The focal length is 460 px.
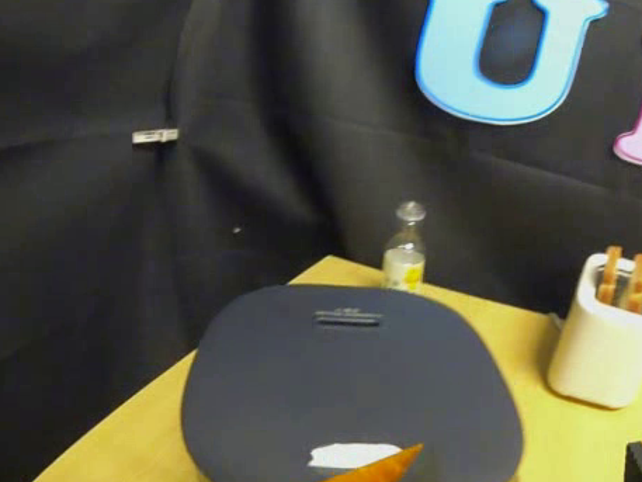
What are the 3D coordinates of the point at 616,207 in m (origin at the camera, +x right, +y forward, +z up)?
(0.520, 0.686, 0.074)

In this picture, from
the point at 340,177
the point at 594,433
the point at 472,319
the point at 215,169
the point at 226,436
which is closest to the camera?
the point at 226,436

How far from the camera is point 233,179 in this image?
1.008 meters

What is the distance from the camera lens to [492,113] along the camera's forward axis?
0.744m

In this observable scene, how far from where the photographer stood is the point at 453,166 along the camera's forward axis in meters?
0.806

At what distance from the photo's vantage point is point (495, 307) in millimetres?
780

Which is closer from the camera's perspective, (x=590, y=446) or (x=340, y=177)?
(x=590, y=446)

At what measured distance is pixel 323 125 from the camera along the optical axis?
894 millimetres

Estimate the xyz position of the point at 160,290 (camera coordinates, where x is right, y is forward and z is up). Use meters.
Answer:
(-0.404, 1.046, -0.122)

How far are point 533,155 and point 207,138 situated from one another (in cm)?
70.3

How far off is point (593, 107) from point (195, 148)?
835mm

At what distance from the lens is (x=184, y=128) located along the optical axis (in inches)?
38.86

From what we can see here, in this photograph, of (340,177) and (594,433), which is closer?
(594,433)

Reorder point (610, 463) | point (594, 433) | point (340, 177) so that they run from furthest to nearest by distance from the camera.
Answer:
point (340, 177) > point (594, 433) > point (610, 463)

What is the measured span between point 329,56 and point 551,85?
1.430 feet

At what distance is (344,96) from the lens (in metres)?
0.857

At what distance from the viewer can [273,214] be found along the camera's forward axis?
3.329 feet

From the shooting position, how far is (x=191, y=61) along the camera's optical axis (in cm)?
93.4

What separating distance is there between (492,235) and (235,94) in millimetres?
659

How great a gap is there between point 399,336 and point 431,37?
0.654m

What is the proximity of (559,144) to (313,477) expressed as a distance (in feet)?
2.362

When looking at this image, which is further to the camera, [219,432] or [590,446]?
[590,446]

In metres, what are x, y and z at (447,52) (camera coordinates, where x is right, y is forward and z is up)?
(0.198, 0.751, 0.392)
